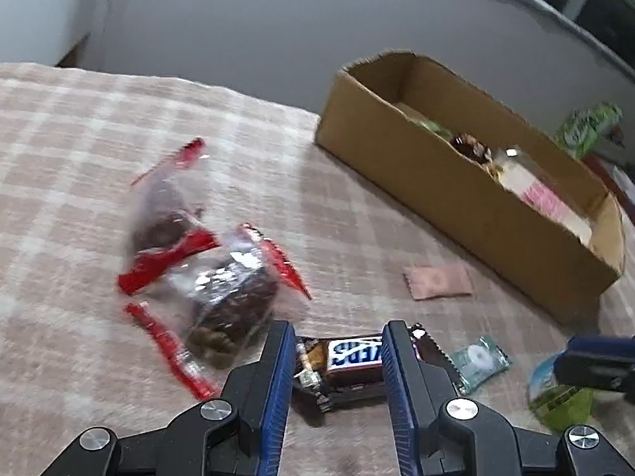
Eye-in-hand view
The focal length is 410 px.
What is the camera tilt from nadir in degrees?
approximately 47°
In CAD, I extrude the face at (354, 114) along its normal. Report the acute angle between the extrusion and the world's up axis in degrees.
approximately 85°
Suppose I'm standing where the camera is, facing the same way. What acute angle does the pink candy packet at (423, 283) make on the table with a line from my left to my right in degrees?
approximately 15°
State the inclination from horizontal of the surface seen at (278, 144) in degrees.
approximately 0°
